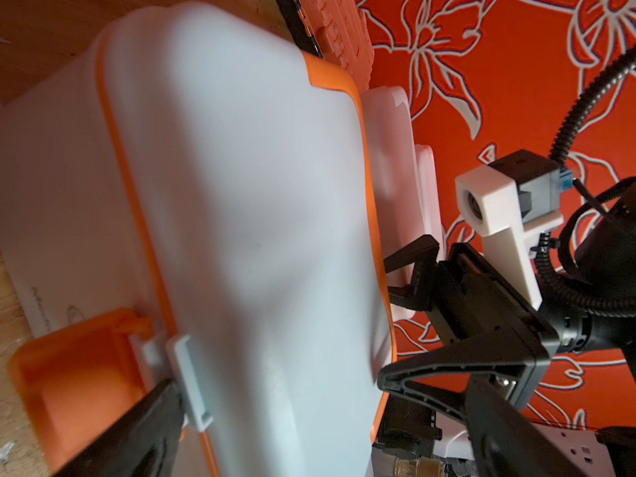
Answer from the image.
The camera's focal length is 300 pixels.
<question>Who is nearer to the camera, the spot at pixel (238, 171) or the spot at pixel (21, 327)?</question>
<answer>The spot at pixel (238, 171).</answer>
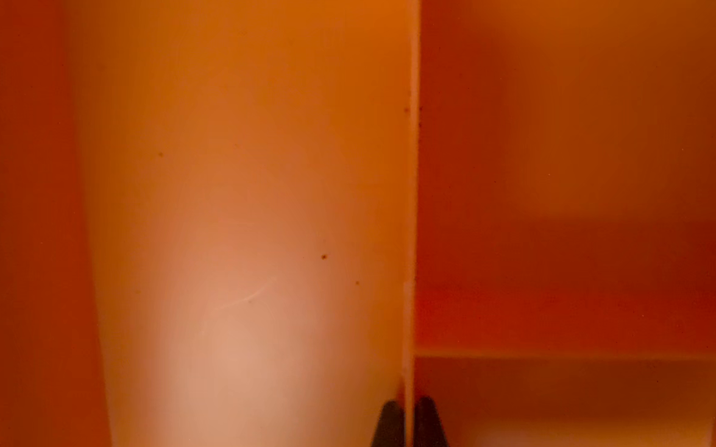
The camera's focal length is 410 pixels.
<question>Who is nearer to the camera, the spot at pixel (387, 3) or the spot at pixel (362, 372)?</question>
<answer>The spot at pixel (387, 3).</answer>
